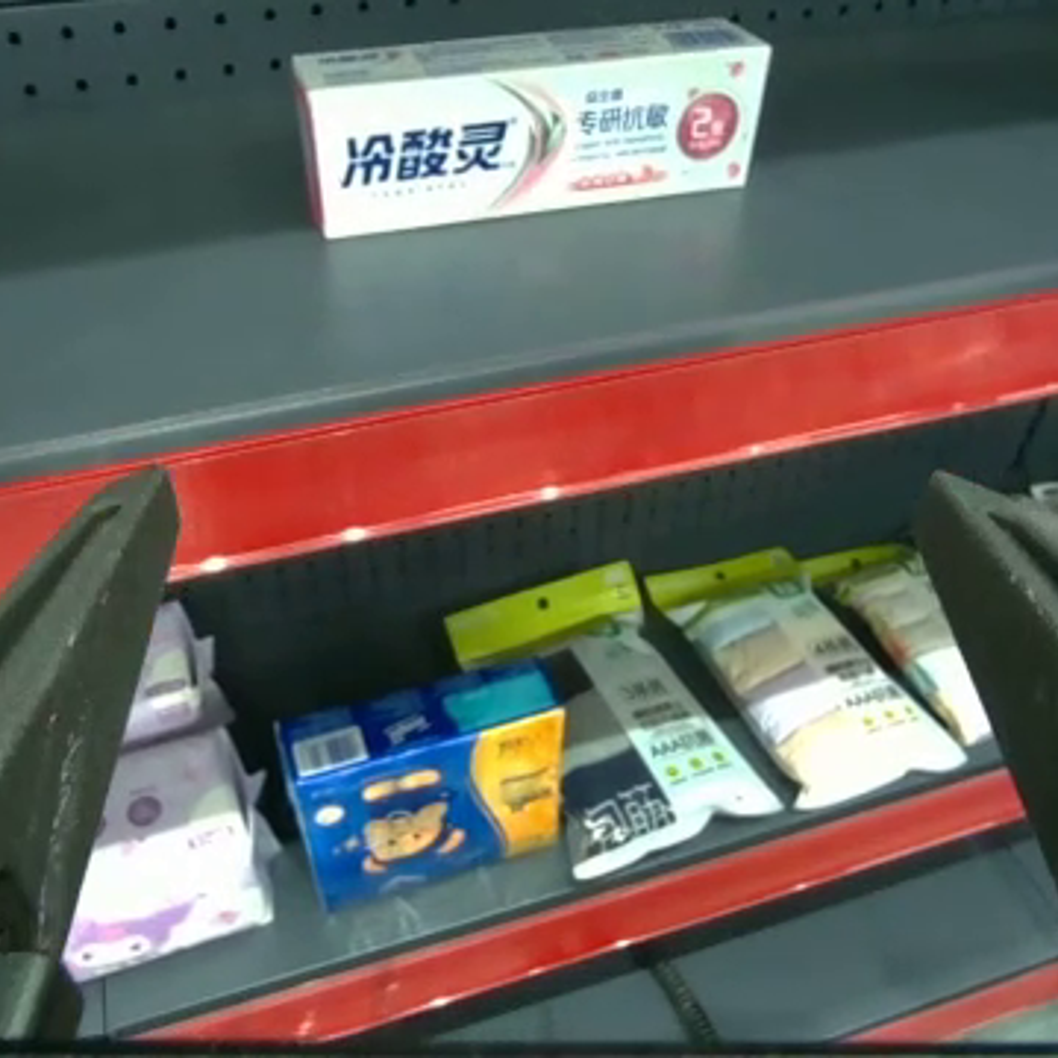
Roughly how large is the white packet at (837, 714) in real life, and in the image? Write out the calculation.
Real size ≈ 17.5 cm
Endpoints: (756, 592), (883, 783)
Size in pixels = √((883 - 756)² + (783 - 592)²) = 229 px
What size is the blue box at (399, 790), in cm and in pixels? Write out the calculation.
Real size ≈ 15.7 cm
Endpoints: (298, 817), (560, 749)
Size in pixels = √((560 - 298)² + (817 - 749)²) = 271 px
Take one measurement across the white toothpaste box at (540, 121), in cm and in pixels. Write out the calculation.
Real size ≈ 19.1 cm
Endpoints: (307, 148), (760, 97)
Size in pixels = √((760 - 307)² + (148 - 97)²) = 456 px
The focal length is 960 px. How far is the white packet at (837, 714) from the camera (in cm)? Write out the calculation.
Depth = focal length × real size / size in pixels = 960 × 17.5 / 229 = 73.4 cm
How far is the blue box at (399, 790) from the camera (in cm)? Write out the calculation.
Depth = focal length × real size / size in pixels = 960 × 15.7 / 271 = 55.6 cm
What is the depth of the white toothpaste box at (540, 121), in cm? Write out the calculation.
Depth = focal length × real size / size in pixels = 960 × 19.1 / 456 = 40.2 cm
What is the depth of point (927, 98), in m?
0.512
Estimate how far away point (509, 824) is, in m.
0.608
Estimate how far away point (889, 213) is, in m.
0.399
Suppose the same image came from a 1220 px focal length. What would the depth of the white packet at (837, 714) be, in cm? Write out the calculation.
Depth = focal length × real size / size in pixels = 1220 × 17.5 / 229 = 93.2 cm
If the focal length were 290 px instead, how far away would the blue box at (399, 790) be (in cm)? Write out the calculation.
Depth = focal length × real size / size in pixels = 290 × 15.7 / 271 = 16.8 cm
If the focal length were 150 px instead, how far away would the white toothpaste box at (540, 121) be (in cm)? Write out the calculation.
Depth = focal length × real size / size in pixels = 150 × 19.1 / 456 = 6.3 cm
